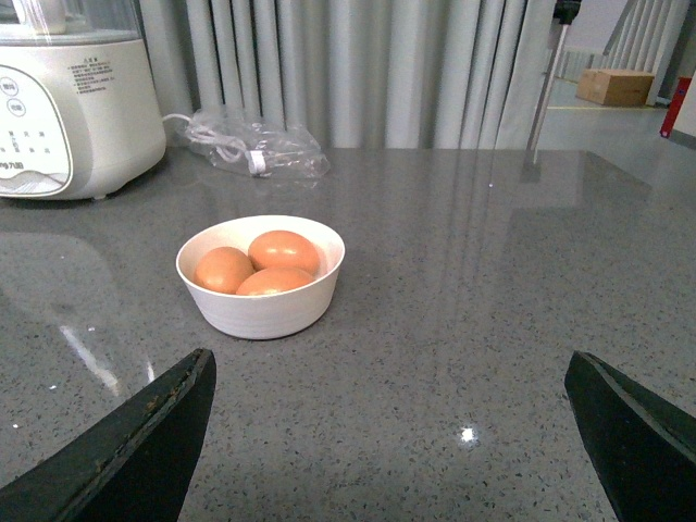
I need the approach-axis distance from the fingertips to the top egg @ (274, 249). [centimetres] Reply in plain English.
The forward distance from the fingertips along the gripper's axis to the top egg @ (274, 249) is 21.5cm.
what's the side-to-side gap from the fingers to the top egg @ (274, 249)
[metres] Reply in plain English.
The lateral move that lines the hand up with the top egg @ (274, 249) is 0.065m left.
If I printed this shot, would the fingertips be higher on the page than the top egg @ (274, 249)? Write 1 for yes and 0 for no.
0.
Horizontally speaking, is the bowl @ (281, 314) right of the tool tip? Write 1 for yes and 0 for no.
0
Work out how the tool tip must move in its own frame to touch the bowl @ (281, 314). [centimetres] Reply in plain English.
The hand-frame displacement from the fingertips to the bowl @ (281, 314) is 5.1cm left, 9.4cm down and 14.6cm forward.
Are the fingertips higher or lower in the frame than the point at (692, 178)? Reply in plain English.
In the frame, the fingertips appear lower than the point at (692, 178).
